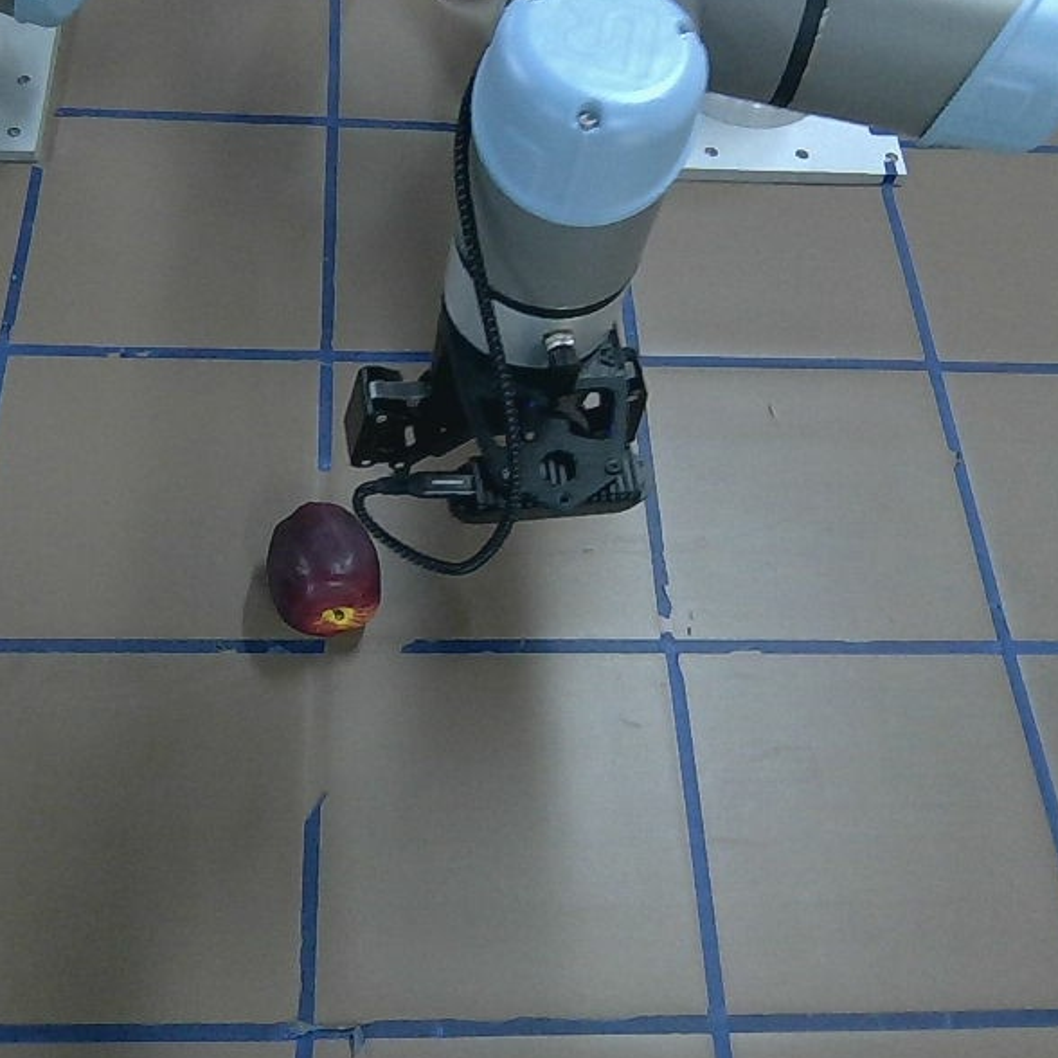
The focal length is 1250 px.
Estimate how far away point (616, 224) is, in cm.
44.7
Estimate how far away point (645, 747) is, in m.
0.83
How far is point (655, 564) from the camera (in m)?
0.90
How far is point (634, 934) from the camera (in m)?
0.77
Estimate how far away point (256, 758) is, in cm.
81.2
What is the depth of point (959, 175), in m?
1.09
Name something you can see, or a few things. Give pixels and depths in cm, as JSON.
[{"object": "dark red apple", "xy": [322, 562], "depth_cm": 80.4}]
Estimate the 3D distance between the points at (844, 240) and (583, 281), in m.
0.65
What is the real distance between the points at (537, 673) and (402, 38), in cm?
61.8
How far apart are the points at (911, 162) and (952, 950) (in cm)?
65.6
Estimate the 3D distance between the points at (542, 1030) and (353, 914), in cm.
13.0
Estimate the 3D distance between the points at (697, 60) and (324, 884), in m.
0.56
